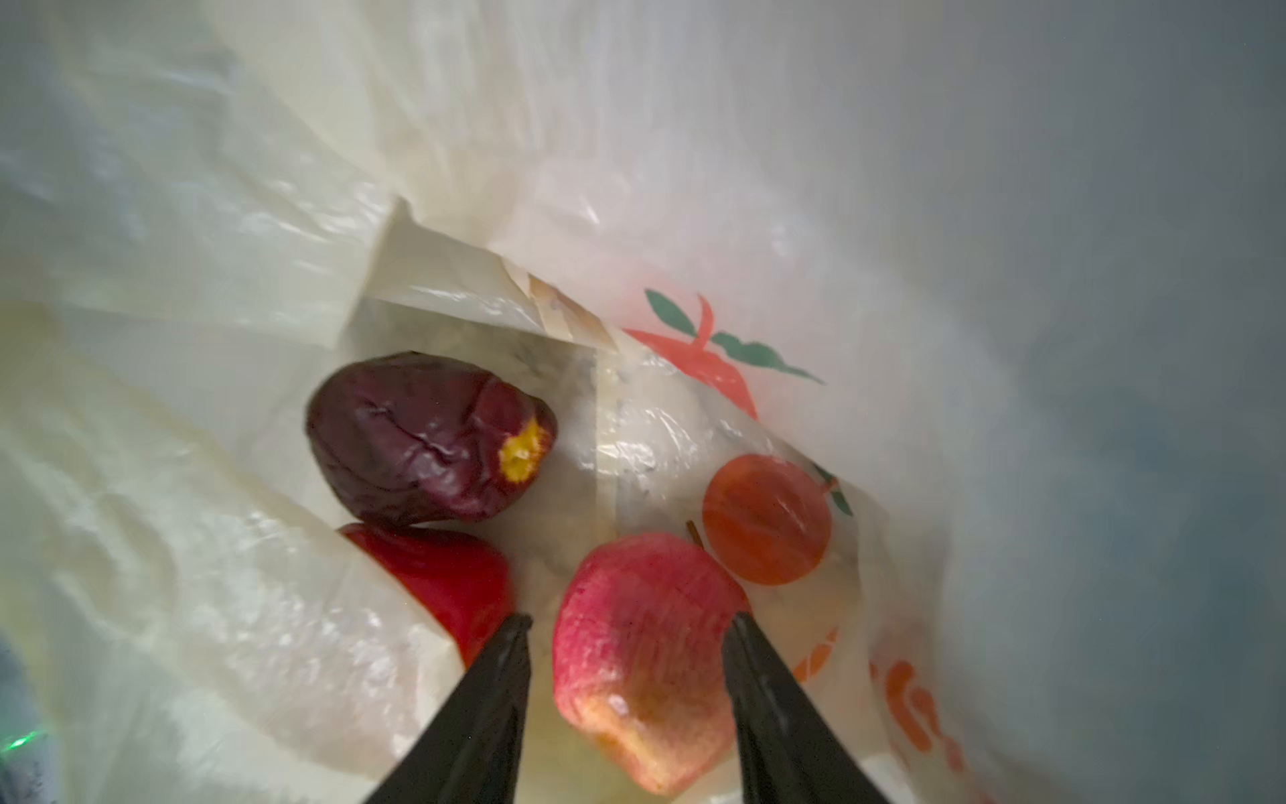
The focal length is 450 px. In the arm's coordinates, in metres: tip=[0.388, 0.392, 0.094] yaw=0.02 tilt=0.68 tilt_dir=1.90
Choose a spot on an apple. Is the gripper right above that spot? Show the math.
Apple: pixel (648, 655)
Going straight down, the gripper lands at: (650, 625)
Gap right in the image ≈ 0.000 m
Gap up in the image ≈ -0.006 m
Image right, in the arm's axes = (cos(yaw), sin(yaw)) = (cos(0.02), sin(0.02)) = (1.000, 0.020)
Image up, in the arm's axes = (-sin(yaw), cos(yaw)) = (-0.020, 1.000)
Move = gap right × image right + gap up × image up = 0.000 × (1.000, 0.020) + (-0.006) × (-0.020, 1.000) = (0.000, -0.006) m
New position = tip + move = (0.388, 0.392) + (0.000, -0.006) = (0.388, 0.386) m
Distance to move = √(0.000² + (-0.006)²) = 0.006 m
Lined up (within 0.02 m)? 0.006 < 0.02, so yes
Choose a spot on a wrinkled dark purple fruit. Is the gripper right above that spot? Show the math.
Wrinkled dark purple fruit: pixel (424, 439)
Going straight down, the gripper lands at: (650, 625)
Gap right in the image ≈ -0.068 m
Gap up in the image ≈ 0.044 m
Image right, in the arm's axes = (cos(yaw), sin(yaw)) = (cos(0.02), sin(0.02)) = (1.000, 0.020)
Image up, in the arm's axes = (-sin(yaw), cos(yaw)) = (-0.020, 1.000)
Move = gap right × image right + gap up × image up = -0.068 × (1.000, 0.020) + 0.044 × (-0.020, 1.000) = (-0.069, 0.043) m
New position = tip + move = (0.388, 0.392) + (-0.069, 0.043) = (0.319, 0.435) m
Distance to move = √((-0.069)² + 0.043²) = 0.081 m
Lined up (within 0.02 m)? 0.081 ≥ 0.02, so no
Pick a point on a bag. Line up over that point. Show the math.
Bag: pixel (231, 626)
Going straight down, the gripper lands at: (650, 625)
Gap right in the image ≈ -0.096 m
Gap up in the image ≈ 0.001 m
Image right, in the arm's axes = (cos(yaw), sin(yaw)) = (cos(0.02), sin(0.02)) = (1.000, 0.020)
Image up, in the arm's axes = (-sin(yaw), cos(yaw)) = (-0.020, 1.000)
Move = gap right × image right + gap up × image up = -0.096 × (1.000, 0.020) + 0.001 × (-0.020, 1.000) = (-0.096, -0.001) m
New position = tip + move = (0.388, 0.392) + (-0.096, -0.001) = (0.292, 0.391) m
Distance to move = √((-0.096)² + (-0.001)²) = 0.096 m
Lined up to begin with (within 0.02 m)? 0.096 ≥ 0.02, so no
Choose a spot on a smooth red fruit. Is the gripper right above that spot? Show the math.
Smooth red fruit: pixel (445, 583)
Going straight down, the gripper lands at: (650, 625)
Gap right in the image ≈ -0.067 m
Gap up in the image ≈ 0.004 m
Image right, in the arm's axes = (cos(yaw), sin(yaw)) = (cos(0.02), sin(0.02)) = (1.000, 0.020)
Image up, in the arm's axes = (-sin(yaw), cos(yaw)) = (-0.020, 1.000)
Move = gap right × image right + gap up × image up = -0.067 × (1.000, 0.020) + 0.004 × (-0.020, 1.000) = (-0.067, 0.003) m
New position = tip + move = (0.388, 0.392) + (-0.067, 0.003) = (0.321, 0.395) m
Distance to move = √((-0.067)² + 0.003²) = 0.067 m
Lined up (within 0.02 m)? 0.067 ≥ 0.02, so no
